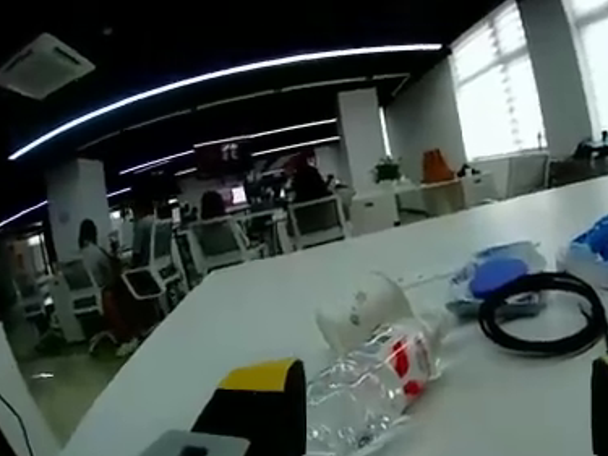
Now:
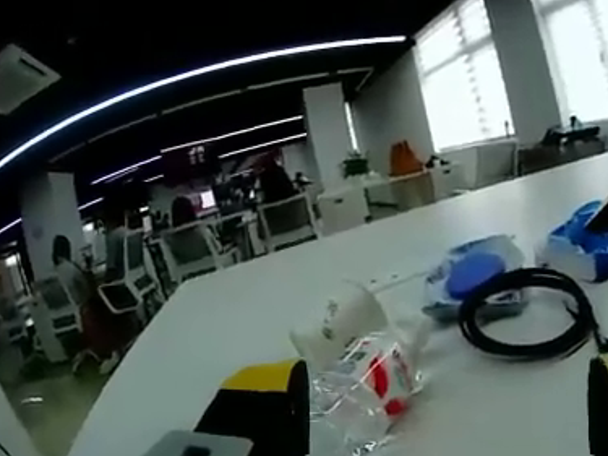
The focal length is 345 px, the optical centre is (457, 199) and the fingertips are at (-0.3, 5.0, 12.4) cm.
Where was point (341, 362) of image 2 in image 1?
[367, 344]
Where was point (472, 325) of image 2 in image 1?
[492, 322]
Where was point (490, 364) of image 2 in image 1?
[506, 358]
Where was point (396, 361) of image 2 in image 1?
[418, 347]
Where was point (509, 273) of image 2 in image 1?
[531, 276]
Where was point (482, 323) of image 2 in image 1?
[501, 321]
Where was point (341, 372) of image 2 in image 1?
[366, 352]
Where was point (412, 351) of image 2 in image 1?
[433, 341]
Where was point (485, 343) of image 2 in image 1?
[503, 338]
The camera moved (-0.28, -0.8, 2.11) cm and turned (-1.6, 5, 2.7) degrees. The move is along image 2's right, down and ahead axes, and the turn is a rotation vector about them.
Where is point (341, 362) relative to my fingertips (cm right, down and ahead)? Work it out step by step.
Match in image 1: (367, 344)
Lens distortion: too large to triangulate
Estimated depth ≈ 22.0 cm
Right of the camera ≈ -8.4 cm
Down from the camera ≈ 11.8 cm
Offset = (right, down, depth) − fingertips = (-8.4, 11.8, 22.0) − (-0.3, 5.0, 12.4) = (-8.1, 6.8, 9.6) cm
Between the fingers? no
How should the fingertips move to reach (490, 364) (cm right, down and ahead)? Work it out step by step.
Match in image 1: (506, 358)
Lens distortion: noticeable, but triangulation still works here
Corrected for the turn = (506, 358) rotated by (1.6, -5, -2.7) degrees = (482, 343)
Disparity in y = 343 − 364 = -21 px
Pixels from centre = 343 − 199 = 144 px
Depth = (focal length × move down − pixels from centre × move ahead) / disparity = (345 × (-0.8) − 144 × 2.11) / (-21) = (-276 − 303.84) / (-21) = -579.84 / (-21) = 27.6 cm
Right of the camera ≈ 2.9 cm
Down from the camera ≈ 14.4 cm
Offset = (right, down, depth) − fingertips = (2.9, 14.4, 27.6) − (-0.3, 5.0, 12.4) = (3.2, 9.4, 15.2) cm
Between the fingers? no
